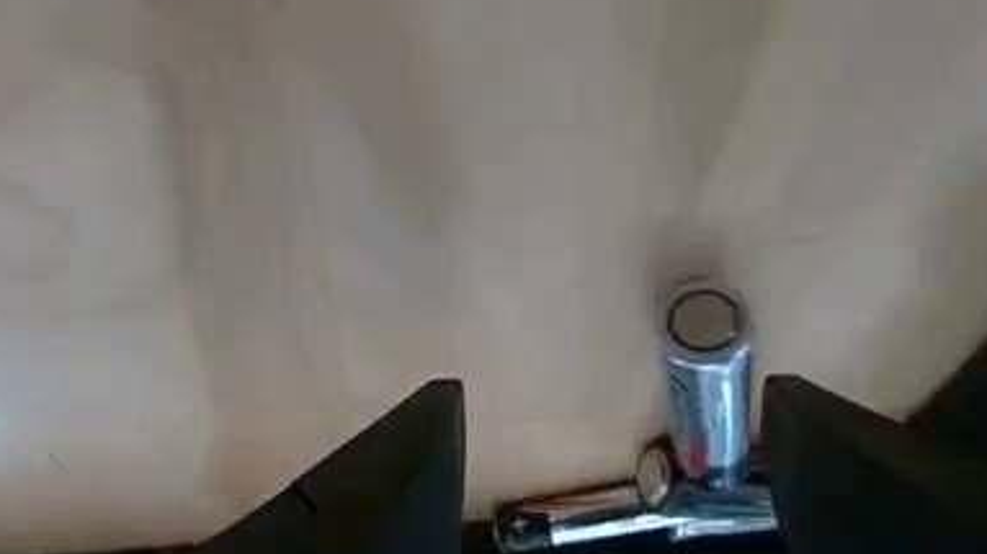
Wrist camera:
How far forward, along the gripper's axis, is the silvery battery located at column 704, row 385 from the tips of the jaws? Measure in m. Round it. 0.01 m
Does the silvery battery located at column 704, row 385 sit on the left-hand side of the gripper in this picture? No
